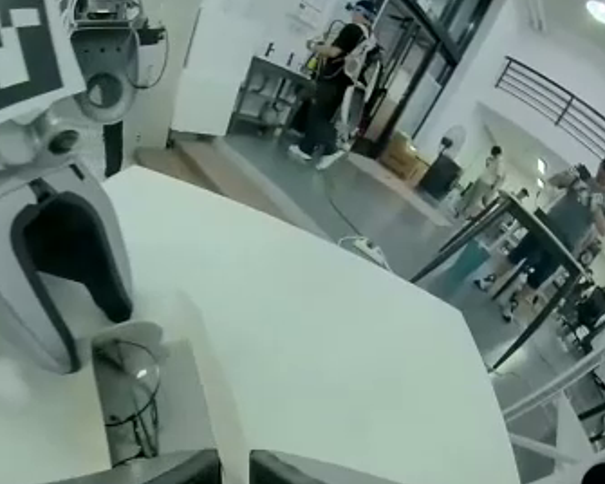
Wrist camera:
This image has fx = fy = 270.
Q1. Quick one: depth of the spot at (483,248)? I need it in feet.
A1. 7.4

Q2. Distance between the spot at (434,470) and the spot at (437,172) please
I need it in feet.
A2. 19.7

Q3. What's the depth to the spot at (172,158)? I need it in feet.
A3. 7.4

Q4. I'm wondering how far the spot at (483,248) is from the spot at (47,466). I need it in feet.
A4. 9.0

